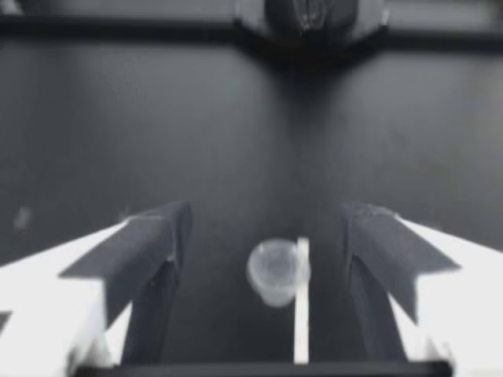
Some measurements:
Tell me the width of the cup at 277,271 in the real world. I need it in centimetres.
4.2

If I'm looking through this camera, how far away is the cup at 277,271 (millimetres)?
379

